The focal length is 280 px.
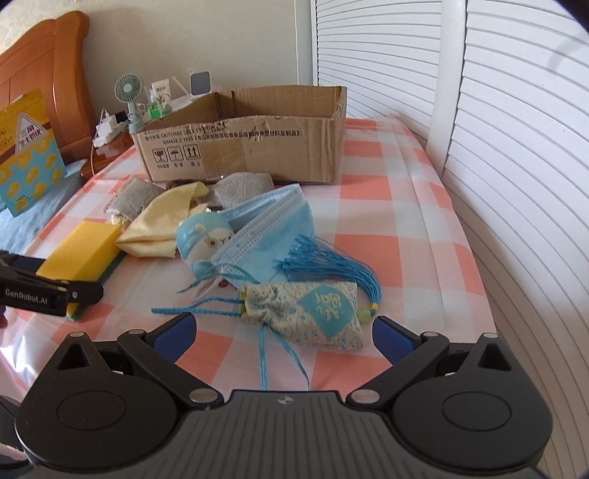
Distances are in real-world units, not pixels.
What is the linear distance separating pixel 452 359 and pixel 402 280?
0.370ft

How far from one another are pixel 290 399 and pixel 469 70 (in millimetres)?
400

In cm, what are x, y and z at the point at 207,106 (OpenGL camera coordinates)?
(-14.4, 26.8, -44.0)

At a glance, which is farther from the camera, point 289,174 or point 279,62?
point 279,62

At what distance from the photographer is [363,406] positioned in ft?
0.19

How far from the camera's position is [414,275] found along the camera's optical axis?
19.4 cm

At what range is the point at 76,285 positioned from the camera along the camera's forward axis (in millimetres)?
168

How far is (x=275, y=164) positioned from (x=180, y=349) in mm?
219

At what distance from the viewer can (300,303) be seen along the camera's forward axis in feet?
0.49

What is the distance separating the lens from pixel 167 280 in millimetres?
210

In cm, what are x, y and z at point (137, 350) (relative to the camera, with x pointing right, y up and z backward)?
(-5.0, -3.3, -7.9)

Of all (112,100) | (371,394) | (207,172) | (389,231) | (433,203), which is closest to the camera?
(371,394)

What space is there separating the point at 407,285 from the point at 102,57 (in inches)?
47.24

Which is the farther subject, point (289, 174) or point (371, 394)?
point (289, 174)

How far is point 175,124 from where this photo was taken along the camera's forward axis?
363 mm

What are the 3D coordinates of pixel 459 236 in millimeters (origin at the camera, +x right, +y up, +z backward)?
(163, 15, -222)

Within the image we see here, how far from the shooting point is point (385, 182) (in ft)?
0.95

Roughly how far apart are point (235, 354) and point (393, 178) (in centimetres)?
25.8

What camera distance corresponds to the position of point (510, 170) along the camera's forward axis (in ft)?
0.76

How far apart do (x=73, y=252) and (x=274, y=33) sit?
102.0 cm

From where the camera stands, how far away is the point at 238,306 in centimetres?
18.2

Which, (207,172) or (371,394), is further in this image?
(207,172)

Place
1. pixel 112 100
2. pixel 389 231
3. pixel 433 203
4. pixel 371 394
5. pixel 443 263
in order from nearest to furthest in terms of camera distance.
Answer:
pixel 371 394 < pixel 443 263 < pixel 389 231 < pixel 433 203 < pixel 112 100
